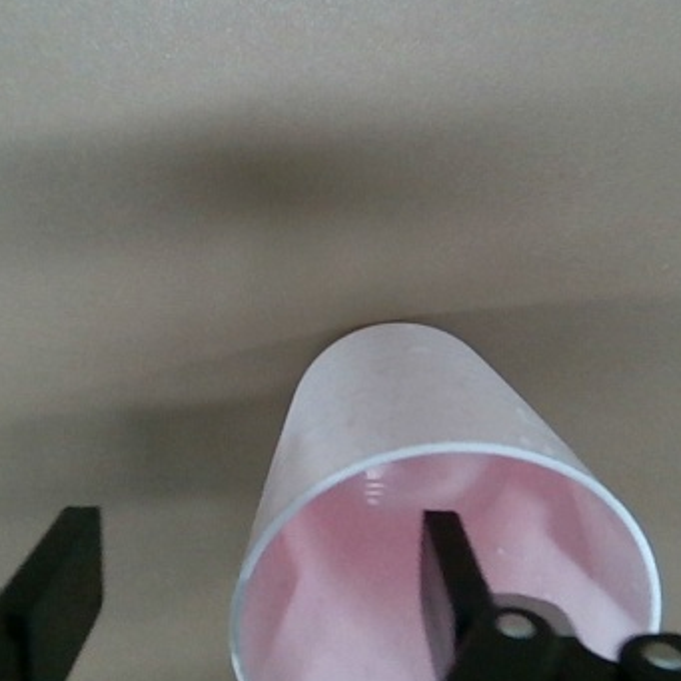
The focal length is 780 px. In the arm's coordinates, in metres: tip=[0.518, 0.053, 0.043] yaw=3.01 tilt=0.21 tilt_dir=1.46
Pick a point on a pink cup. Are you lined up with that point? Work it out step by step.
Pink cup: at (404, 428)
Spot straight below the gripper: (261, 544)
Error right in the picture ≈ 0.028 m
Error up in the picture ≈ 0.037 m
Picture right, in the arm's axes = (cos(yaw), sin(yaw)) = (cos(3.01), sin(3.01)) = (-0.991, 0.131)
Picture up, in the arm's axes = (-sin(yaw), cos(yaw)) = (-0.131, -0.991)
Move = error right · picture right + error up · picture up = 0.028 · (-0.991, 0.131) + 0.037 · (-0.131, -0.991) = (-0.033, -0.033) m
Goal = tip + move = (0.518, 0.053) + (-0.033, -0.033) = (0.485, 0.020) m
Length of the move = √((-0.033)² + (-0.033)²) = 0.047 m
Lined up (within 0.02 m)? 0.047 ≥ 0.02, so no
